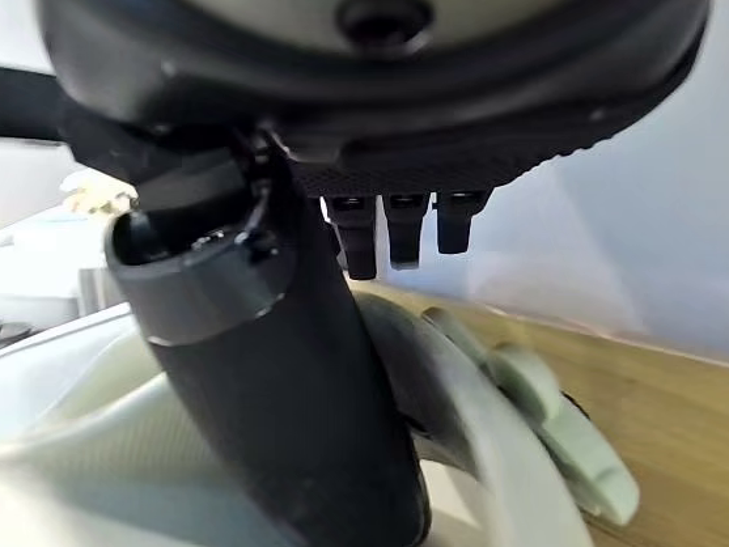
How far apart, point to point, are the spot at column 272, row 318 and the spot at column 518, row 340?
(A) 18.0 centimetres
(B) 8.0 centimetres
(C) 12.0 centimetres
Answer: (C)
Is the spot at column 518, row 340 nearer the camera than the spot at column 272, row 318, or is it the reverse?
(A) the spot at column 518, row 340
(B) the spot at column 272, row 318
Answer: (B)
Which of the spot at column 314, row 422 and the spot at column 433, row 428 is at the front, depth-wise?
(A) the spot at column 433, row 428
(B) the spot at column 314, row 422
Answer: (B)
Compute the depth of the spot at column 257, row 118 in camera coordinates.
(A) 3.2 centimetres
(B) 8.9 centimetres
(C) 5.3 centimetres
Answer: (C)
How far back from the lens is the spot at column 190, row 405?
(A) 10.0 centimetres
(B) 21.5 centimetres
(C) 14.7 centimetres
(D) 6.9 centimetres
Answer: (D)
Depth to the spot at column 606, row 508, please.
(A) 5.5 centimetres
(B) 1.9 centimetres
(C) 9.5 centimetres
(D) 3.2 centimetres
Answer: (C)
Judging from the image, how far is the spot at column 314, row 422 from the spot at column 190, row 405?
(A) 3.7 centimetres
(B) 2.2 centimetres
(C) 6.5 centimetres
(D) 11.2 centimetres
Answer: (B)
